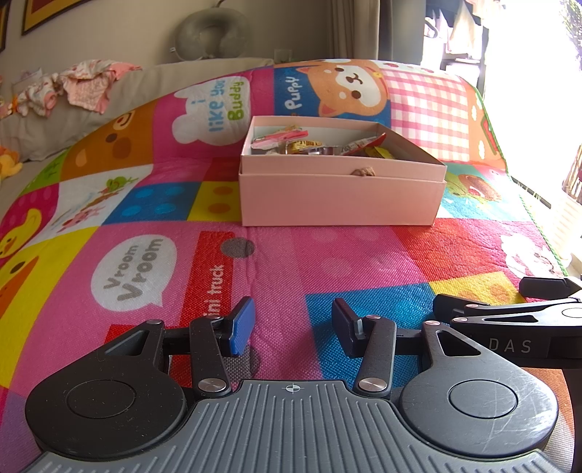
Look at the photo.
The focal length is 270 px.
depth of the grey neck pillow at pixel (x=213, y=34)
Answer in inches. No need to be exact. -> 34 in
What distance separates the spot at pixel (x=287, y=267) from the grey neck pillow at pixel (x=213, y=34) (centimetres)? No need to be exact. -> 116 cm
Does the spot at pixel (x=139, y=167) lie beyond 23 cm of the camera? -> Yes
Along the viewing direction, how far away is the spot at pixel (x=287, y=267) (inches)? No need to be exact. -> 8 in
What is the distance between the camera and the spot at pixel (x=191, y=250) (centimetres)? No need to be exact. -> 21 cm
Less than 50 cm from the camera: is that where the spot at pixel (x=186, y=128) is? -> Yes
